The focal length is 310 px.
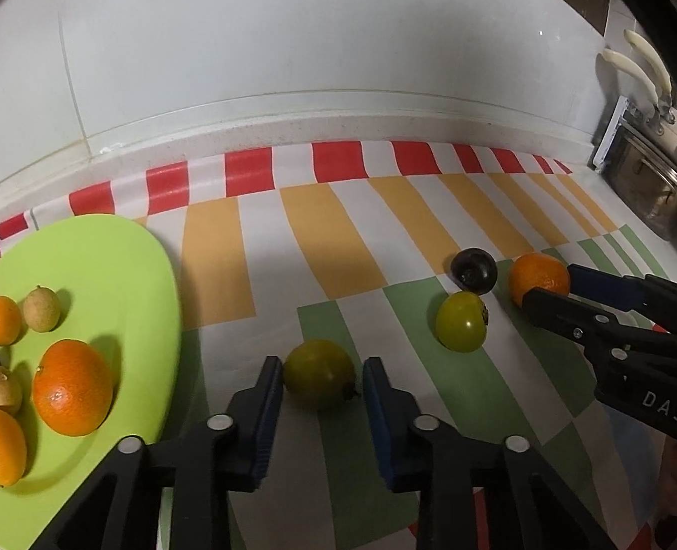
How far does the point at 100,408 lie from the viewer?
8.4 centimetres

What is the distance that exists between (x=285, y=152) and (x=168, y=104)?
10.1 cm

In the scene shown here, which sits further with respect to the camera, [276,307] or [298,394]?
[276,307]

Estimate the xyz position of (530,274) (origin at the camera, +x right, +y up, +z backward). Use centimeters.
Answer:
(10.6, 0.1, -14.6)

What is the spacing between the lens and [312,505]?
0.299ft

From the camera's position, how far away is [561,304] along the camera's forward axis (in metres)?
0.115

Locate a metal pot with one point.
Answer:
(651, 191)

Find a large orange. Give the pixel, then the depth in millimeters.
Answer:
[71, 387], 75 millimeters

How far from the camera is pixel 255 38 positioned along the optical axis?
6.61 inches

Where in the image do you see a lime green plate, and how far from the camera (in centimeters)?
(90, 253), 14.6 centimeters

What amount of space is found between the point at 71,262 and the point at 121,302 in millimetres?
67

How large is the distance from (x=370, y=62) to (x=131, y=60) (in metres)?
0.186

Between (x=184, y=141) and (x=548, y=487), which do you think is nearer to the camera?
(x=548, y=487)

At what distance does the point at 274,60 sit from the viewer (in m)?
0.187

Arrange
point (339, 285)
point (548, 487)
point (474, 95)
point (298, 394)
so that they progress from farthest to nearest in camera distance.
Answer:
point (474, 95), point (339, 285), point (298, 394), point (548, 487)

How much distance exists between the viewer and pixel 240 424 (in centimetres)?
7.6

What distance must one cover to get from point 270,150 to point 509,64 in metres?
0.278

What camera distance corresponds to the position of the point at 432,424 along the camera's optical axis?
7.5 centimetres

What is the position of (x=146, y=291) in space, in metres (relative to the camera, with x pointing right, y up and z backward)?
(-0.093, -0.007, -0.129)

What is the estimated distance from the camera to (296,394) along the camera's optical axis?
0.358 feet

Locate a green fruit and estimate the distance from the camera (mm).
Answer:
(318, 373), 107 mm
